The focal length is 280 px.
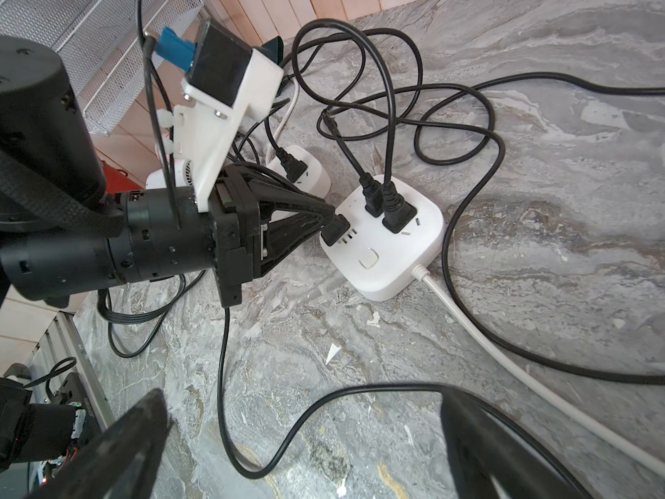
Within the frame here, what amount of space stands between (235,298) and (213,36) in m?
0.136

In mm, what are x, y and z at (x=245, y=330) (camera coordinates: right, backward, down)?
(-104, -321, 89)

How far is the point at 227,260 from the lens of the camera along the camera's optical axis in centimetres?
16.0

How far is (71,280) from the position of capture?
0.476 feet

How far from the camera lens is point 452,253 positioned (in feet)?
0.846

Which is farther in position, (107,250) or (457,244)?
(457,244)

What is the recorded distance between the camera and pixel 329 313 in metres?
0.285

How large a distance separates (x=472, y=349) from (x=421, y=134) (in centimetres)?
22.1

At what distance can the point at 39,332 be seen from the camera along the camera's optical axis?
21.91 inches

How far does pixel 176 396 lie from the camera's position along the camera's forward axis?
326mm

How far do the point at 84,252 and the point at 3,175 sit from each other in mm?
55

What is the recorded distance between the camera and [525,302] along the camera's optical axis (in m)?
0.221

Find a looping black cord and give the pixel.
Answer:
(219,367)

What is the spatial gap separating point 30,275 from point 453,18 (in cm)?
50.8

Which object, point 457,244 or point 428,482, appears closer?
point 428,482

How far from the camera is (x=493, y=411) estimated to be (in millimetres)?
202

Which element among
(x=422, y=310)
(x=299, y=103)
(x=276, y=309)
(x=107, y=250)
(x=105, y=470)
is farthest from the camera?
(x=299, y=103)

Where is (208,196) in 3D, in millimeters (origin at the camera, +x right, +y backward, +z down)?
(-75, -160, -30)
